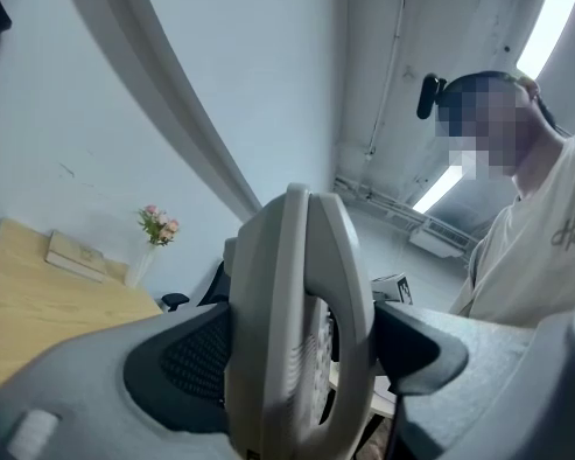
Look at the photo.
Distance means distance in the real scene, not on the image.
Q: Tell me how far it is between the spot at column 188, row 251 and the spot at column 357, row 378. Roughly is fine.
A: 1215 mm
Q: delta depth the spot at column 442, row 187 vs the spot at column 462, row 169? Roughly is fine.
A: 340 mm
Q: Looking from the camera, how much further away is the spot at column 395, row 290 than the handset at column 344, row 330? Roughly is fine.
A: 145 mm
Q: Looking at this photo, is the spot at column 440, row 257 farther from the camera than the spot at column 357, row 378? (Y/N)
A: Y
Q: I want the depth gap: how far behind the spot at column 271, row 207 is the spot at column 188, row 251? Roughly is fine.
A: 973 mm
